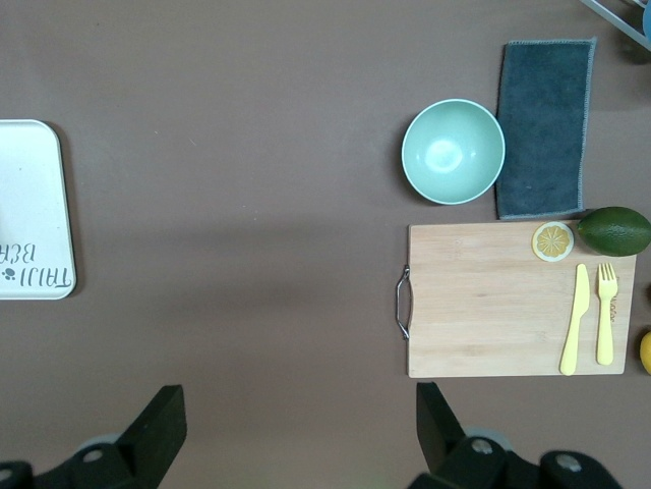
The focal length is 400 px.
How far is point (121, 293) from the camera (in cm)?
60.2
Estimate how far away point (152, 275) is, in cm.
59.7
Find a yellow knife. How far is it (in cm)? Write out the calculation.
Position in the image: (582, 287)
Opposite edges: (567, 375), (585, 269)
Apparent size = sqrt((585 - 567)^2 + (375 - 269)^2) = 108 px
Actual size ≈ 16.6 cm
Depth = focal length * actual size / apparent size = 400 * 16.6 / 108 = 61.5 cm
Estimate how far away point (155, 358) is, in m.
0.618
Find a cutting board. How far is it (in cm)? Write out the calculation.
Position in the image: (491, 306)
Opposite edges: (412, 300), (630, 296)
Apparent size = sqrt((630 - 412)^2 + (300 - 296)^2) = 218 px
Actual size ≈ 32.4 cm
Depth = focal length * actual size / apparent size = 400 * 32.4 / 218 = 59.4 cm
